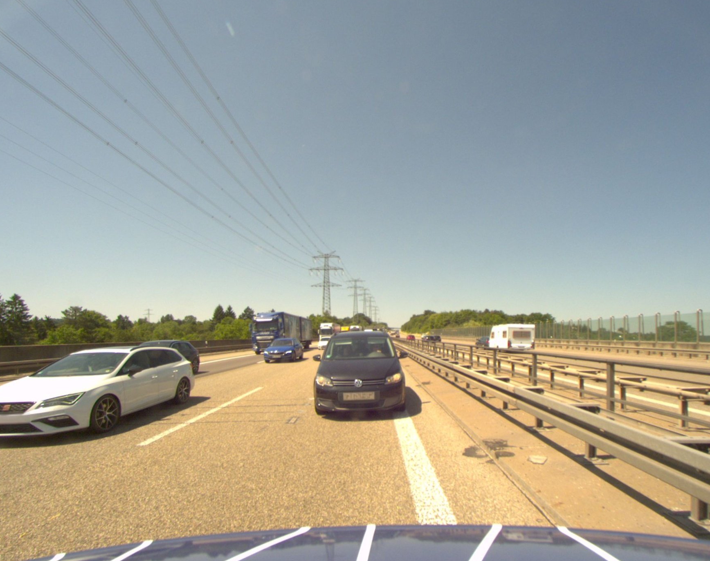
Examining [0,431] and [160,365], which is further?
[160,365]

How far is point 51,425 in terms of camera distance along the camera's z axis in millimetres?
5442

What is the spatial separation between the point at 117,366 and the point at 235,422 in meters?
2.68

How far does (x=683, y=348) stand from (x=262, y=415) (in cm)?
3339

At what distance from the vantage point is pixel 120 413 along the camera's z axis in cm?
655

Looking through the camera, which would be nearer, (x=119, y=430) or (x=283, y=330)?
(x=119, y=430)

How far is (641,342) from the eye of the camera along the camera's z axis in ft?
103

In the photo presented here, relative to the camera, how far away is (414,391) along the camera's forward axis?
10.1 metres

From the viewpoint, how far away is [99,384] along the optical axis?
20.9ft

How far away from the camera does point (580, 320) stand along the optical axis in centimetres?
4169

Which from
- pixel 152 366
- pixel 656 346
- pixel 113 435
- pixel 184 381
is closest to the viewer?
pixel 113 435

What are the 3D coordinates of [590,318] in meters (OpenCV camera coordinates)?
(25.88, 4.21, 39.73)

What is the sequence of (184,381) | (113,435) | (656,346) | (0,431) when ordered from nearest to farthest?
(0,431), (113,435), (184,381), (656,346)

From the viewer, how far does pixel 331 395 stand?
20.6ft

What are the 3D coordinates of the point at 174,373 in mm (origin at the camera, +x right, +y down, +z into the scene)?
(-4186, 2185, 8591)

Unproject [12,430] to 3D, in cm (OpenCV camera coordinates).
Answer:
(-493, 216, 531)

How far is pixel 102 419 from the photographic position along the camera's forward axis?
6097mm

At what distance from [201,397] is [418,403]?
6.18m

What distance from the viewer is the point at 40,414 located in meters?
5.55

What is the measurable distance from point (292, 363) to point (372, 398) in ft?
54.4

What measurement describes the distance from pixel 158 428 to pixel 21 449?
1903 mm

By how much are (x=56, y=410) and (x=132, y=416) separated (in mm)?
1421

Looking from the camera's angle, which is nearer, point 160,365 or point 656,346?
point 160,365
